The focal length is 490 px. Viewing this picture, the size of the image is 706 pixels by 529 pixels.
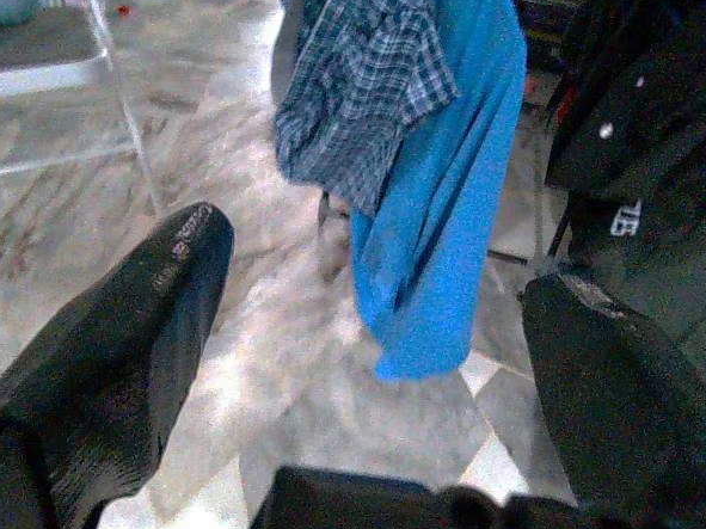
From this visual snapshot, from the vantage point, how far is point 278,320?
997 mm

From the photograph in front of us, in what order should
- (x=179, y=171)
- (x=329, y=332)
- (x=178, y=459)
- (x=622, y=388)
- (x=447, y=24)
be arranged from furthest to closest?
(x=179, y=171), (x=329, y=332), (x=178, y=459), (x=447, y=24), (x=622, y=388)

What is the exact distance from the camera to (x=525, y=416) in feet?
3.002

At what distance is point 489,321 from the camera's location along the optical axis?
1.058 m

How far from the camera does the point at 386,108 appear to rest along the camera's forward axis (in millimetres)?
474

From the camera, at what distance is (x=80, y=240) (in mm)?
1089

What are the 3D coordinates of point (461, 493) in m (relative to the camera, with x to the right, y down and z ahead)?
(0.012, 0.026, 0.055)

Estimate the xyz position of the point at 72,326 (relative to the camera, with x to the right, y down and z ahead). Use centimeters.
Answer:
(-3.6, 0.8, 6.2)

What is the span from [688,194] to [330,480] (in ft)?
1.847

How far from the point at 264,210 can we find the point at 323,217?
0.150 m

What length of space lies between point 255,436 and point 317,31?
2.124 ft

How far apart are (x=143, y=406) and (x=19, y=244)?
1.239 meters

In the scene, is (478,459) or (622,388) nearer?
(622,388)

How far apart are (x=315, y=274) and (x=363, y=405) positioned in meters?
0.328

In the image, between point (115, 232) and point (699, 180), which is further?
point (115, 232)

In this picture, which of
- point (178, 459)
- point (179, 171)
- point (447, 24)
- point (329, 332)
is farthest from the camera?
point (179, 171)

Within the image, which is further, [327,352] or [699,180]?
[327,352]

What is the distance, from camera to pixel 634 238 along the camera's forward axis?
1.842ft

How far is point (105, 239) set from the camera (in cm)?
110.0

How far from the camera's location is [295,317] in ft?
3.300

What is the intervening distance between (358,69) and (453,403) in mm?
661

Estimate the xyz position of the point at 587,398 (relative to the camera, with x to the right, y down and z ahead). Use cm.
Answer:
(3.7, 2.1, 7.8)

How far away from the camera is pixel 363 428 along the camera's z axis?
0.862m
